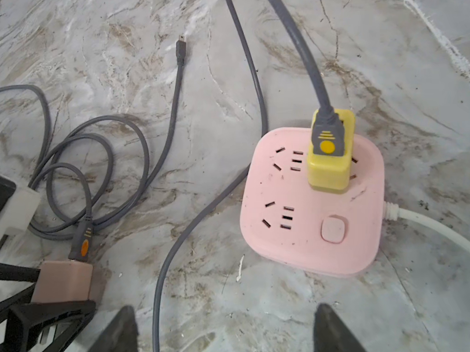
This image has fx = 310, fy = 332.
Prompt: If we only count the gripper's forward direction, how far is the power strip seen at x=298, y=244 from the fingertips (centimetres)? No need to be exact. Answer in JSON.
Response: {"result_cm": 10}

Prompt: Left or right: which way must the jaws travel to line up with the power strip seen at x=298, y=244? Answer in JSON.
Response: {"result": "right"}

